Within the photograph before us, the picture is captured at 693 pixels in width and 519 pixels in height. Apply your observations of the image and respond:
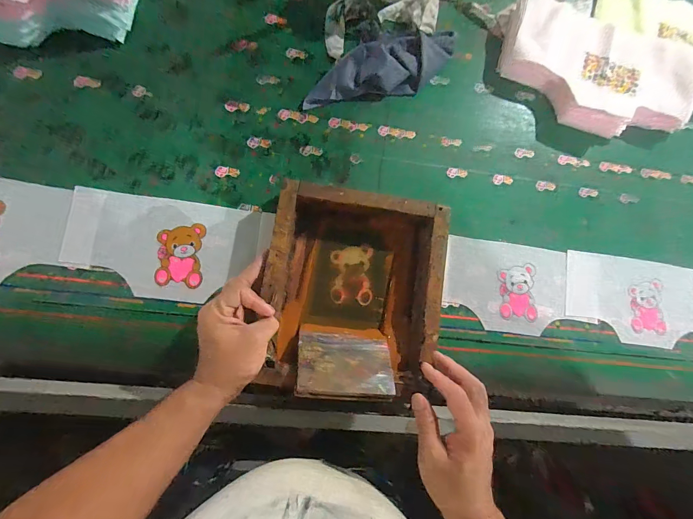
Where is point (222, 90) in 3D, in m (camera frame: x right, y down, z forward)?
(-0.186, -0.254, 0.503)

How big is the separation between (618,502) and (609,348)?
1.38 metres

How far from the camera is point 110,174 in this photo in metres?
0.47

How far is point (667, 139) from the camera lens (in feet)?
1.98

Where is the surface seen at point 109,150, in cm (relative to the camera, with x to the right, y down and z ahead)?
(-33.2, -15.4, 47.0)

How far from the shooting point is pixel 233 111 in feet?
1.64

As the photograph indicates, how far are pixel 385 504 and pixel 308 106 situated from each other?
1.738 feet

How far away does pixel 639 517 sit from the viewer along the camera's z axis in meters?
1.30

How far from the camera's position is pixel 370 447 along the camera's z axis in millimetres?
759

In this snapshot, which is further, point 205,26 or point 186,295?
point 205,26

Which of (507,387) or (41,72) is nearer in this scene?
(41,72)

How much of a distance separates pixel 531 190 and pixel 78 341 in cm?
69.9

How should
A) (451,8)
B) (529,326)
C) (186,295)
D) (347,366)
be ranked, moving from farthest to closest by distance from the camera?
(451,8)
(529,326)
(186,295)
(347,366)

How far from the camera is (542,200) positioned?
54.8 cm

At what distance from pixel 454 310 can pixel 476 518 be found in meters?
0.25

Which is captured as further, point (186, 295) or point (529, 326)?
point (529, 326)

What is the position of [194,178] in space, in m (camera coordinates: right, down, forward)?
(-0.218, -0.116, 0.478)

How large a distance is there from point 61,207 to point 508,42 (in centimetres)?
72.6

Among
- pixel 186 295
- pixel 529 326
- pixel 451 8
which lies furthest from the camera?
pixel 451 8

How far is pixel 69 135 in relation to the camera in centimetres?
46.6

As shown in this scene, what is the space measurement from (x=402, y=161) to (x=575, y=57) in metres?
0.34

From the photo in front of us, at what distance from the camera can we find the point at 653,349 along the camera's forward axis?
53.9 cm

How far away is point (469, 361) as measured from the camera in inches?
25.92
